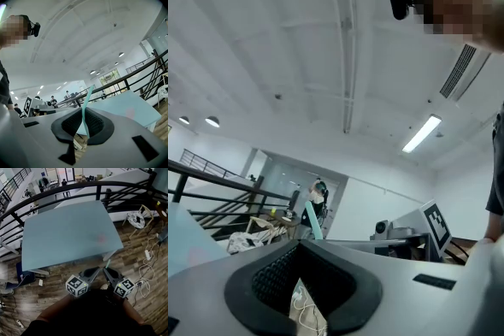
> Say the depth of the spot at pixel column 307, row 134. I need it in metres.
about 4.03 meters
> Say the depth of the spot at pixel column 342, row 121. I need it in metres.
about 3.51 meters
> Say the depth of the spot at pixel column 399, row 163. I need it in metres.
about 3.82 meters
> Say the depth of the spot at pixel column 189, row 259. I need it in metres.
about 0.22 meters
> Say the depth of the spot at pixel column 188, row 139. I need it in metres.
about 3.75 meters
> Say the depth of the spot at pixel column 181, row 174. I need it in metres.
about 0.54 meters
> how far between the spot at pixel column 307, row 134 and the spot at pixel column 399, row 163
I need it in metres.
about 2.92 meters
